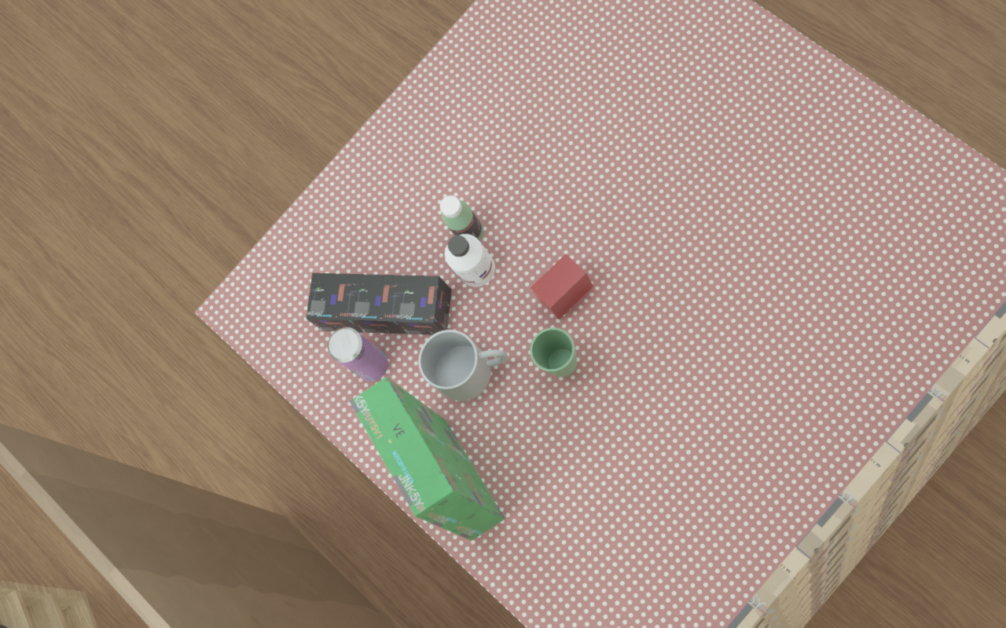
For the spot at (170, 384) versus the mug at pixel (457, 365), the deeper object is the spot at (170, 384).
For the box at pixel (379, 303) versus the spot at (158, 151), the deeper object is the spot at (158, 151).
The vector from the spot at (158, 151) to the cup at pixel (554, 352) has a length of 1.70 metres.
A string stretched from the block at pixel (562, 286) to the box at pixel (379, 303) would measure 0.28 metres.
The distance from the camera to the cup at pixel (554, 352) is 1.97 metres.
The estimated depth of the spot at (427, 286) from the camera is 1.97 metres.
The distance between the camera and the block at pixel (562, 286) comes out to 1.93 metres.
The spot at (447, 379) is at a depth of 2.00 metres.
